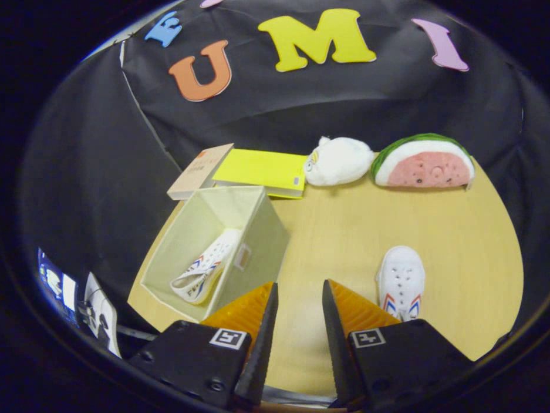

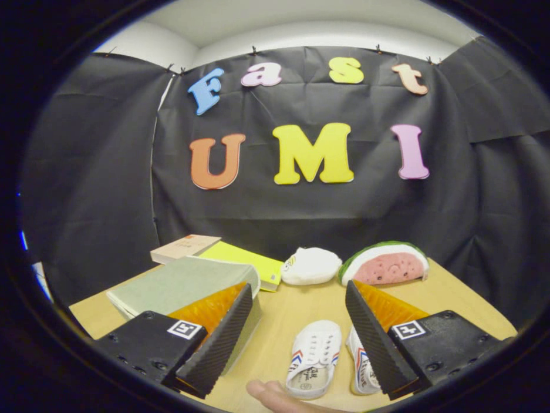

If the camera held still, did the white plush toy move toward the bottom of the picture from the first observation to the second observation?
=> yes
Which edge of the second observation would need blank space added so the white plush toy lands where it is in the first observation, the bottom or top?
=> bottom
